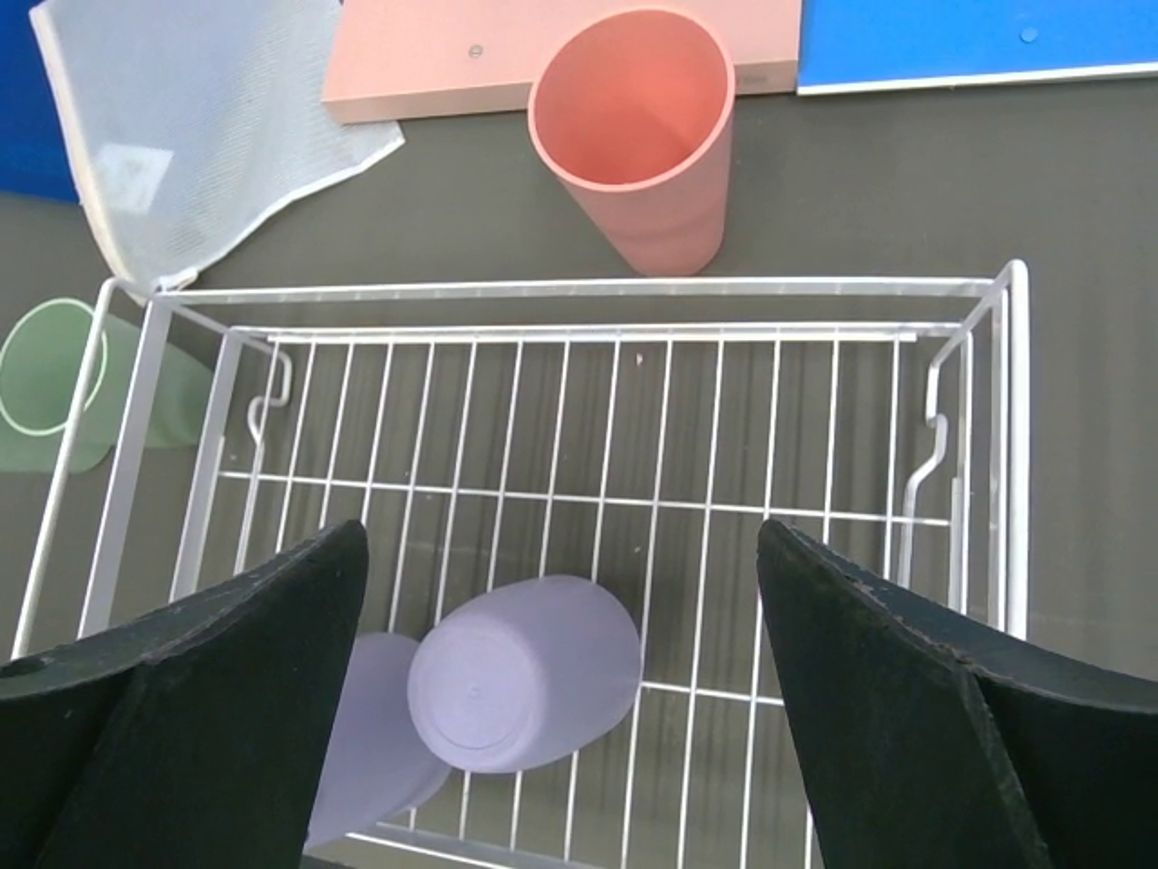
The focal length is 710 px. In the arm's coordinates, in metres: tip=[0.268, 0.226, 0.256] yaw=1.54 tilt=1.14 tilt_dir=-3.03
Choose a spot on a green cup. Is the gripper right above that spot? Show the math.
Green cup: at (42, 353)
Going straight down, the gripper lands at: (695, 587)
Error right in the image ~ -0.363 m
Error up in the image ~ 0.130 m
Image right, in the arm's axes = (cos(yaw), sin(yaw)) = (cos(1.54), sin(1.54)) = (0.031, 1.000)
Image up, in the arm's axes = (-sin(yaw), cos(yaw)) = (-1.000, 0.031)
Move = error right * image right + error up * image up = -0.363 * (0.031, 1.000) + 0.130 * (-1.000, 0.031) = (-0.141, -0.359) m
New position = tip + move = (0.268, 0.226) + (-0.141, -0.359) = (0.127, -0.133) m
Distance to move = sqrt((-0.141)**2 + (-0.359)**2) = 0.386 m
Lined up (within 0.02 m)? 0.386 >= 0.02, so no
